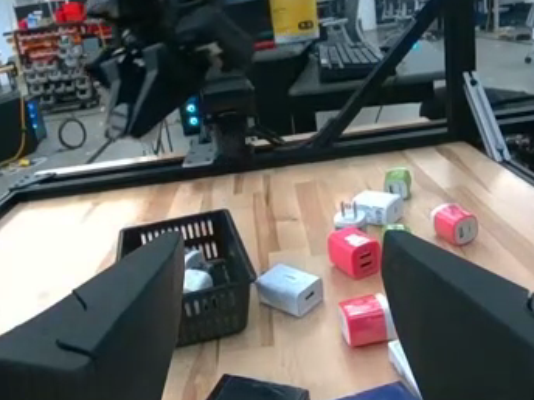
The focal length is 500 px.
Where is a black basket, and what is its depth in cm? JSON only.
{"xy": [216, 306], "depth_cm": 39.2}
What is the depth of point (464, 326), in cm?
7.4
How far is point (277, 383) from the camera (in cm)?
34.9
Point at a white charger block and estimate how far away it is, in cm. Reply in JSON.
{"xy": [289, 287], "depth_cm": 42.0}
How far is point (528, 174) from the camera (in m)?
0.603
